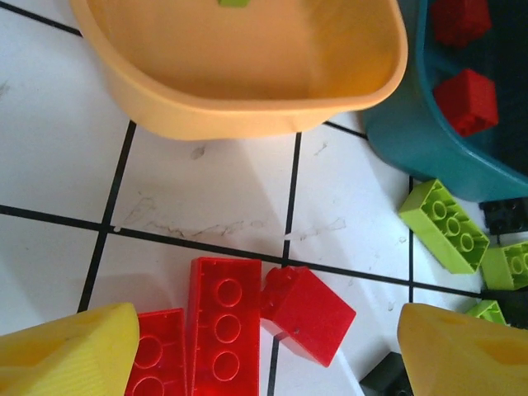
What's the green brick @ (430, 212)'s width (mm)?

Roughly 38 millimeters.

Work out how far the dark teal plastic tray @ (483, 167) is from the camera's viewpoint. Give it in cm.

Approximately 18.9 centimeters.

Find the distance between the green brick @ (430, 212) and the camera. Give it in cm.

Roughly 22.2 centimeters from the viewpoint.

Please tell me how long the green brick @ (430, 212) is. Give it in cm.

around 6.9 centimeters

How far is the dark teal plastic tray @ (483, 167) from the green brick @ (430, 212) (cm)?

roughly 4.5 centimeters

